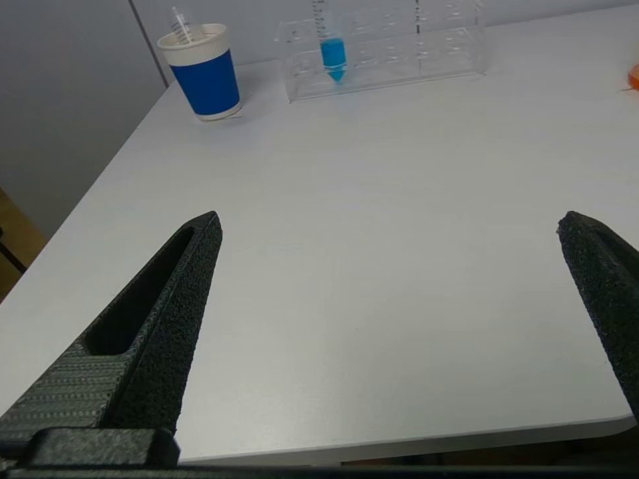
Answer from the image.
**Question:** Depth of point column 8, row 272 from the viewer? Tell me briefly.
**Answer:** Point column 8, row 272 lies at roughly 184.7 cm from the camera.

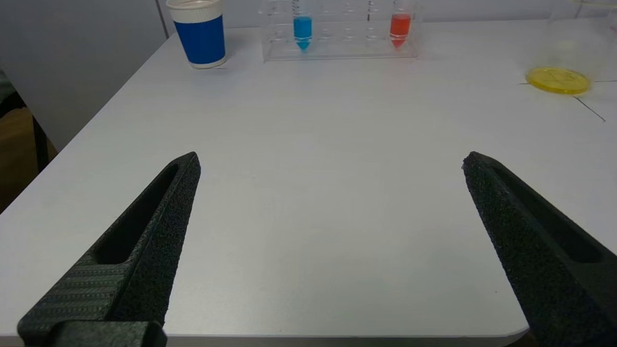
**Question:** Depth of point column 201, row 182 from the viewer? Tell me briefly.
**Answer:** Point column 201, row 182 lies at roughly 31.7 cm from the camera.

